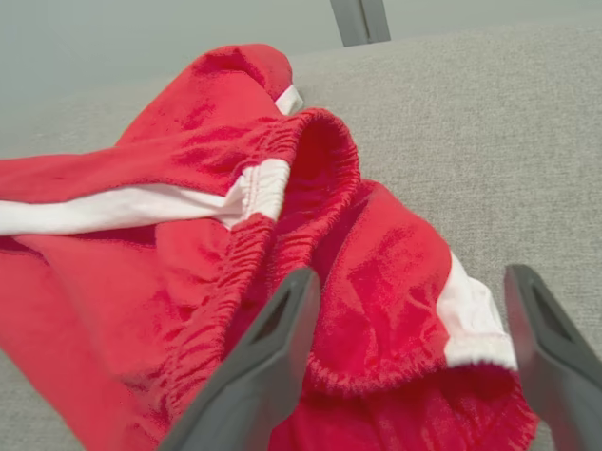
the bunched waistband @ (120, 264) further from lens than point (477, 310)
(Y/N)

Y

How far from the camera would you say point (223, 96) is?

Around 27.3 cm.

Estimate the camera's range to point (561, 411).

I'd say 6.8 cm.

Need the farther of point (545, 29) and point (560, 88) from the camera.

I'd go with point (545, 29).

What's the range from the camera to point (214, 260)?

Around 17.7 cm.

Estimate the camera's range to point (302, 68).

It's about 38.1 cm away.

